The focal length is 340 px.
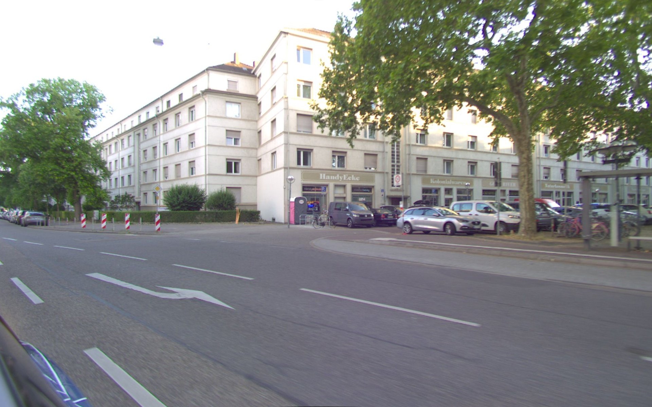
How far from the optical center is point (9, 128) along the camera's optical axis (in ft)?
115

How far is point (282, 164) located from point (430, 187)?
16.7 m

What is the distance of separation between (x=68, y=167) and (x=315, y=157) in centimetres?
2885

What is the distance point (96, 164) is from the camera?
41.3 metres

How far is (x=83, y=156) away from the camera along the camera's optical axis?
38.0 meters

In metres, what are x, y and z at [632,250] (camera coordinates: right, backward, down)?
(9.88, -10.73, 1.48)

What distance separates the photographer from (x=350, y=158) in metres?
32.4

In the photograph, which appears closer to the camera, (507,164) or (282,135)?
(282,135)

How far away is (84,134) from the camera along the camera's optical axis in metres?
39.8

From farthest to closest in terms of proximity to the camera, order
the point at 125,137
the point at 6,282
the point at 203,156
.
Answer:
the point at 125,137, the point at 203,156, the point at 6,282

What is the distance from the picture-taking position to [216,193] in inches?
1407

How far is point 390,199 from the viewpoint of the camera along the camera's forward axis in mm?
34307

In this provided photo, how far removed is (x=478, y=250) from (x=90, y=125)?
4805 cm

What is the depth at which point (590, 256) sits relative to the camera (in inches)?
380

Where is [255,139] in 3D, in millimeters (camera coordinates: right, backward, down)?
(-7225, -37590, -6781)

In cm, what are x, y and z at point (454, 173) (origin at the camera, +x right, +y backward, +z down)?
(1508, -3825, -318)

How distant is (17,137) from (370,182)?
38.1m

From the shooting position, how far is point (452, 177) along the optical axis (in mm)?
38070

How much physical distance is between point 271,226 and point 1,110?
3118cm

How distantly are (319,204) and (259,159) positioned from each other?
9.61m

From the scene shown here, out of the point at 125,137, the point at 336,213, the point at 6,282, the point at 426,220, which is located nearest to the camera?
the point at 6,282

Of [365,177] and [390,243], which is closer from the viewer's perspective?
[390,243]

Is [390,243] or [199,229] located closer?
[390,243]
